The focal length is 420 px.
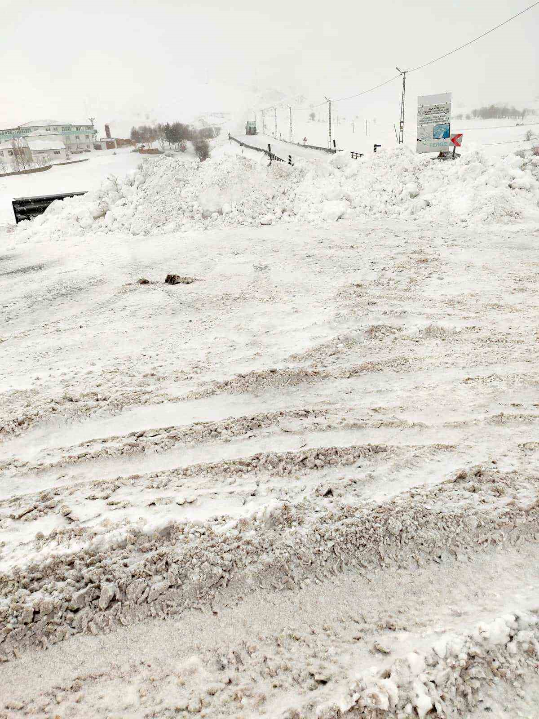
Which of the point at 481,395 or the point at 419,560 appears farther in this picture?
the point at 481,395

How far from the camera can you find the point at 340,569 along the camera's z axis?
7.36ft

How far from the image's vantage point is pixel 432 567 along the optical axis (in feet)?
7.31

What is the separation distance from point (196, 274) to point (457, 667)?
23.2 ft

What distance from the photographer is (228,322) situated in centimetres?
552

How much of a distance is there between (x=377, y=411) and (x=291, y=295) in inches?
125

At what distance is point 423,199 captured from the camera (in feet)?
36.1

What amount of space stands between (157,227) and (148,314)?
657 centimetres

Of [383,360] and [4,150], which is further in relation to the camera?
[4,150]

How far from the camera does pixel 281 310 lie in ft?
19.2

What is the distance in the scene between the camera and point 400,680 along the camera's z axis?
162cm

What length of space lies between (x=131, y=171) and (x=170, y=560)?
14.6m

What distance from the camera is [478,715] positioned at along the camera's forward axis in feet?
4.99

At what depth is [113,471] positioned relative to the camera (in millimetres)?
3023

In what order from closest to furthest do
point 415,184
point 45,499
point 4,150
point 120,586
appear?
point 120,586
point 45,499
point 415,184
point 4,150

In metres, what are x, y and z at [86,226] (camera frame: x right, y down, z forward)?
(-5.30, -3.83, 12.13)

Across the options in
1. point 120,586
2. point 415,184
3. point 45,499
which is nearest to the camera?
point 120,586

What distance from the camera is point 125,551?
2.31 meters

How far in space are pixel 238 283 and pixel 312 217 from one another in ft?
17.0

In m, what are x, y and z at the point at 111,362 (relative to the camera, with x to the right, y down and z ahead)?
(-1.70, 0.04, 4.54)

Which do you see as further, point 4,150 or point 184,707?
point 4,150

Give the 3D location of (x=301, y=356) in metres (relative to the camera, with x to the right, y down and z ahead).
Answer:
(0.35, -0.04, 4.52)

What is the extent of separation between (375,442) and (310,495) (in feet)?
2.49
